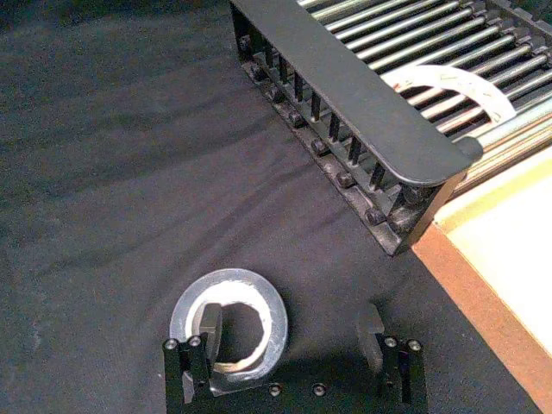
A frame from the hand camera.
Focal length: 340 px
**Question:** Estimate the camera's range to the white tape at pixel 448,86. Tell me briefly.
**Answer:** The depth is 25.3cm.

**Question:** farther from camera: the silver tape at pixel 228,323 or the spot at 318,213? Tell me briefly.
**Answer:** The spot at 318,213 is the farther one.

**Question:** Can you tell how far the spot at 131,304 is from the camera? Tell me briefly.
**Answer:** The depth is 20.1cm.

**Question:** Given the spot at 442,299 and the spot at 228,84, return the one closer to the camera. Tell me briefly.
**Answer:** The spot at 442,299 is in front.

**Question:** Which is more close to camera, the spot at 294,368 or the spot at 185,113? Tell me briefly.
**Answer:** The spot at 294,368, I think.

**Question:** Estimate how far from the lens the spot at 294,254 is. Tell me briefly.
**Answer:** Around 21.0cm.

**Question:** Estimate how far the white tape at pixel 448,86 lies from the silver tape at pixel 228,323 in the physical scene. Tell me briefly.
**Answer:** ~23.0cm

